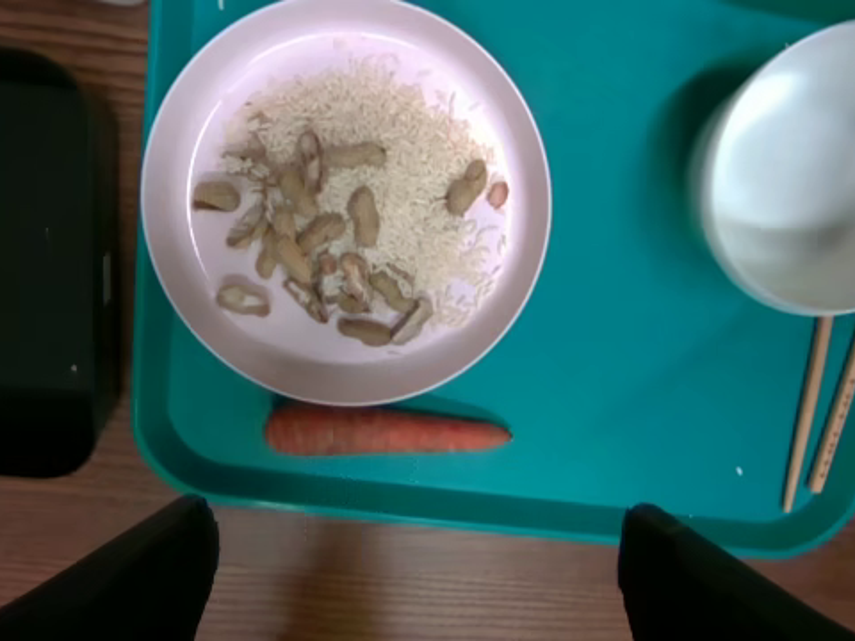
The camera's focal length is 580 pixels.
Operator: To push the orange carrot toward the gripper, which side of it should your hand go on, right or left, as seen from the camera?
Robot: left
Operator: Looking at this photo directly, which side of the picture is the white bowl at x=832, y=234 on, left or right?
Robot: right
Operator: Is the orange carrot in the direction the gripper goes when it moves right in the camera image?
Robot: no
